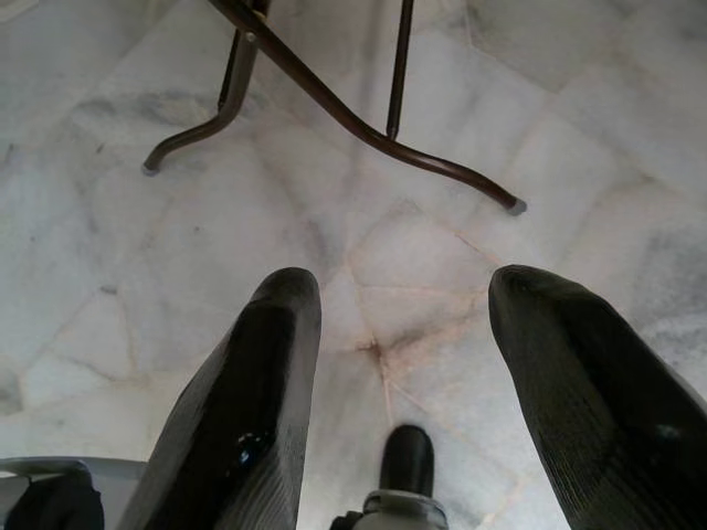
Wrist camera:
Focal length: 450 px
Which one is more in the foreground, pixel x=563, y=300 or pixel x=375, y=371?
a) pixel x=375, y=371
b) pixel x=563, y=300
b
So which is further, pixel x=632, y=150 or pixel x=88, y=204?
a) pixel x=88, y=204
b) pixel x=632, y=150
a
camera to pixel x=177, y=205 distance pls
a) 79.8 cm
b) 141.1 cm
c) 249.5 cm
a
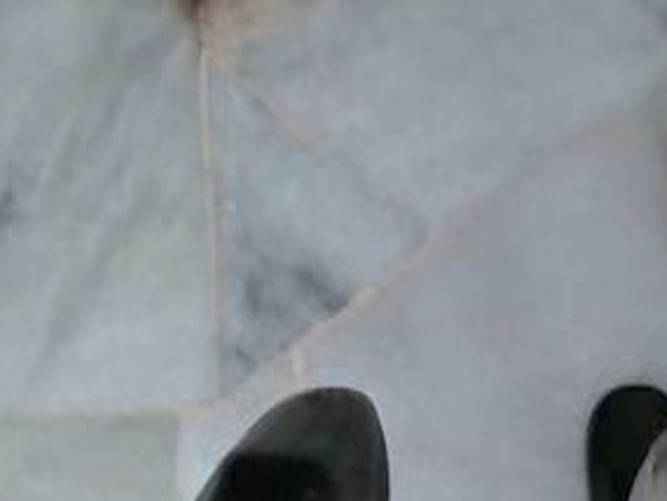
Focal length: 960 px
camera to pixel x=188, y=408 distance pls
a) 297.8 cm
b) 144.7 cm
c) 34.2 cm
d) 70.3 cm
d
